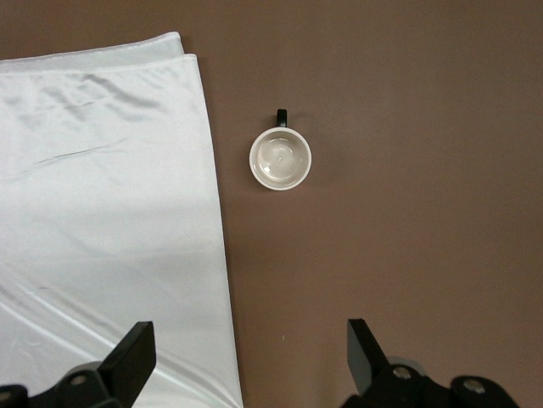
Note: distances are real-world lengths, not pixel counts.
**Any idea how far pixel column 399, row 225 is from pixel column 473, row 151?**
About 182 mm.

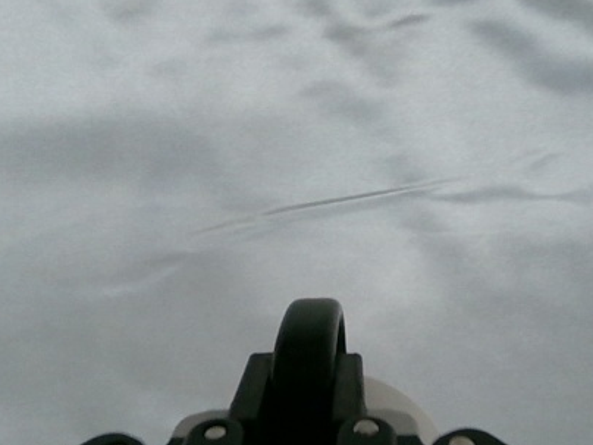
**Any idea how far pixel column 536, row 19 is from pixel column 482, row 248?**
About 114 mm.

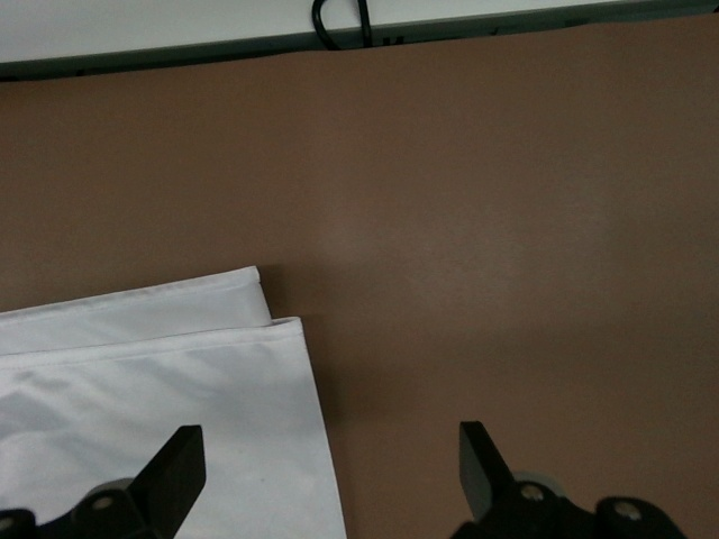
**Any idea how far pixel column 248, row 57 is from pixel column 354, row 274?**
About 174 mm.

